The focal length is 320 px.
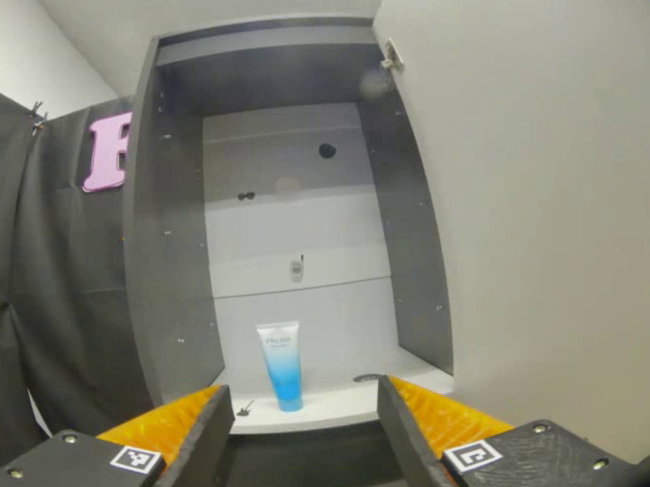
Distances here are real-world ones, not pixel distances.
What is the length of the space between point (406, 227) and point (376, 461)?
510 millimetres

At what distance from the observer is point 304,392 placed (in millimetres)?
422

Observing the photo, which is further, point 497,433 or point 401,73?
point 401,73

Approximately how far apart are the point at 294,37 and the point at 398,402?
551mm

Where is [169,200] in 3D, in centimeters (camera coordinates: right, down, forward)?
(-23.9, -7.5, 43.2)

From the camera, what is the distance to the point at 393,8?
0.32 metres

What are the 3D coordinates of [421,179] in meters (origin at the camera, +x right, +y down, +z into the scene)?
(0.141, -0.105, 0.426)

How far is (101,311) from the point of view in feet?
2.46

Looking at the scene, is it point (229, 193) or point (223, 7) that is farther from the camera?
point (223, 7)

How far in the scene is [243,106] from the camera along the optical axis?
0.66m

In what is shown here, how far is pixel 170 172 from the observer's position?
44.2cm

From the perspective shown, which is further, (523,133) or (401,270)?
(401,270)

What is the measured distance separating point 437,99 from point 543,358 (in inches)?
12.26

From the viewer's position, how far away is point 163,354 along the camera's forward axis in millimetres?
321

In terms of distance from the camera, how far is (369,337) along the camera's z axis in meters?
0.63

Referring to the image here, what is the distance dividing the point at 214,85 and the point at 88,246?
0.71 m

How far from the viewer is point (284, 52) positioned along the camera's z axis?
1.391 ft
